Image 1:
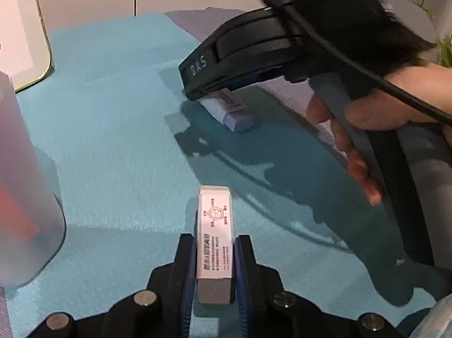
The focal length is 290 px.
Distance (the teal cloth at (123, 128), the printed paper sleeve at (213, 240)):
13.2 cm
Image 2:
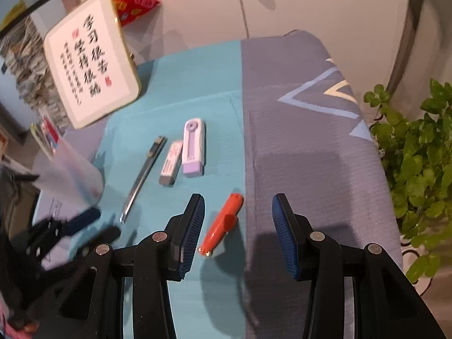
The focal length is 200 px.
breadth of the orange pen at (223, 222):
1.8 cm
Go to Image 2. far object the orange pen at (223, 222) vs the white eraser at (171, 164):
the white eraser
